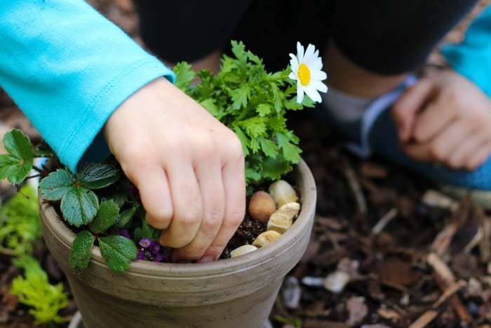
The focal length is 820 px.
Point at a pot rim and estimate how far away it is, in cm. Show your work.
Position in the image: (218, 265)
Opposite edges: (66, 246), (308, 227)
Size in the image = √((308 − 66)² + (246 − 227)²) = 243 px
True size ≈ 14.5 cm
Depth = focal length × true size ÷ size in the image = 820 × 14.5 ÷ 243 = 48.9 cm
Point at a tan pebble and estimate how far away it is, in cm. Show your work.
Position in the image: (261, 206)
Opposite edges: (261, 191), (263, 222)
Size in the image = √((263 − 261)² + (222 − 191)²) = 31 px
True size ≈ 2.1 cm
Depth = focal length × true size ÷ size in the image = 820 × 2.1 ÷ 31 = 55.5 cm
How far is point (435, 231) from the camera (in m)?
0.826
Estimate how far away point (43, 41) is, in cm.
50.4
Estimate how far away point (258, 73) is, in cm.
55.2
